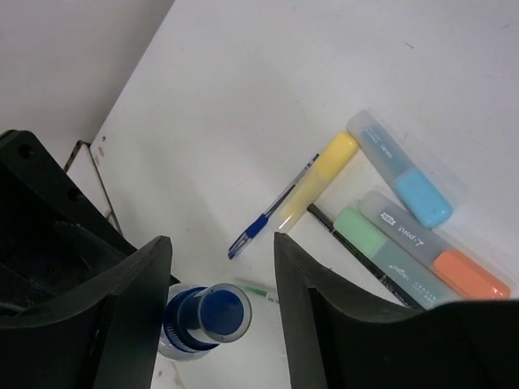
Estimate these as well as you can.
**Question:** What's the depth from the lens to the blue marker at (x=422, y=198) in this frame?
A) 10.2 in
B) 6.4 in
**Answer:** A)

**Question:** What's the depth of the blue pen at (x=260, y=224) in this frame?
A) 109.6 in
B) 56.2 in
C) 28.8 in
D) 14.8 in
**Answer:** D)

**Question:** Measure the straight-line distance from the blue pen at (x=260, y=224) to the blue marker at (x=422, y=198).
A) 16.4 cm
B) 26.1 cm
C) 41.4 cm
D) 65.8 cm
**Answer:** A)

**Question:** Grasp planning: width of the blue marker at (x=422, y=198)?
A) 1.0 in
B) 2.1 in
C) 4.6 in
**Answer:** A)

